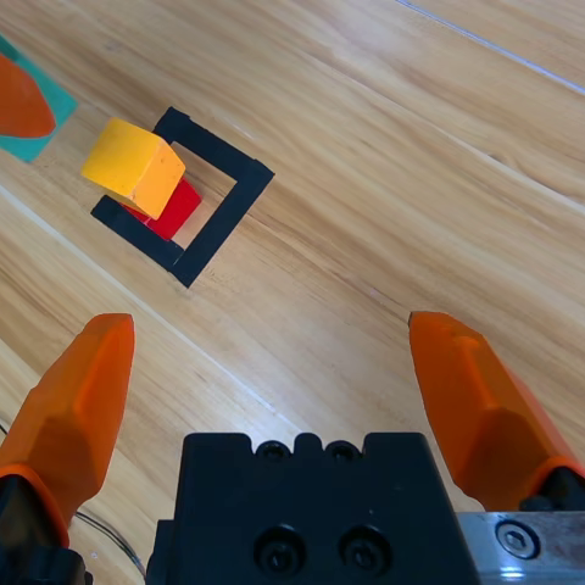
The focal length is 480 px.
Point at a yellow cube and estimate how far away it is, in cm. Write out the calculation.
Location: (133, 163)
Endpoints: (95, 144), (174, 188)
Span in the image = sqrt((174 - 95)^2 + (188 - 144)^2) = 90 px
Physical span: about 5.2 cm
Distance = focal length * physical span / span in the image = 480 * 5.2 / 90 = 27.7 cm
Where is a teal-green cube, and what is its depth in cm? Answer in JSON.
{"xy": [27, 149], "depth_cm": 23.0}
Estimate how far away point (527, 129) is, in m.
0.308
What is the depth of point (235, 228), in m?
0.340
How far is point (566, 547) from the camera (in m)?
0.071
